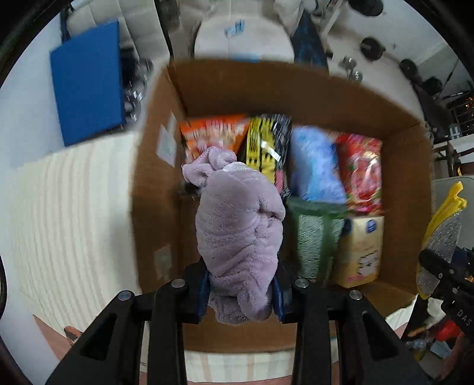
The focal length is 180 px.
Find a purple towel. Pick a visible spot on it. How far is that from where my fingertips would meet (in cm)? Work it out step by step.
Where the fingertips would meet: pixel (238, 247), depth: about 13.1 cm
Purple towel: pixel (240, 237), depth: about 8.4 cm
Ahead = object depth - fingertip depth = 8.4 - 13.1 = -4.7 cm
Right of the fingertips: about 0.1 cm
Down from the fingertips: about -1.7 cm
Total distance = sqrt(ahead^2 + right^2 + down^2) = sqrt((-4.7)^2 + 0.1^2 + (-1.7)^2) = 5.0 cm
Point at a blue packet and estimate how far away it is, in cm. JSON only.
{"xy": [313, 165], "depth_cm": 18.6}
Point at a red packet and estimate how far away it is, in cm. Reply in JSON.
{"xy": [359, 171], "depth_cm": 19.6}
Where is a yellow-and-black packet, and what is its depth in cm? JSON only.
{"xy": [266, 145], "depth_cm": 19.1}
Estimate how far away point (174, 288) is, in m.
0.073
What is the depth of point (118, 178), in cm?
21.3
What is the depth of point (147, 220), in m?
0.128
